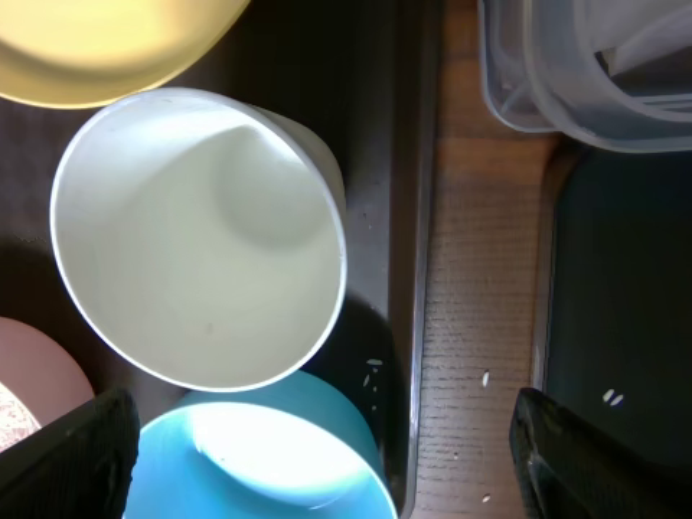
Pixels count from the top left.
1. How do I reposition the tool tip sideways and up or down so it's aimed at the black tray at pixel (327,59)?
0.003 m to the right and 0.066 m up
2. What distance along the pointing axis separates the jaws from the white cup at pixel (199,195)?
0.102 m
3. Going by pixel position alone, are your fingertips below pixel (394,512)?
No
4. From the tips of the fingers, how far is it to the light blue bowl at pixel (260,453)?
0.158 m
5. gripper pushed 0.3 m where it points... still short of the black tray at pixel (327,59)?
No
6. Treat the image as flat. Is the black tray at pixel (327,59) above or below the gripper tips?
Above
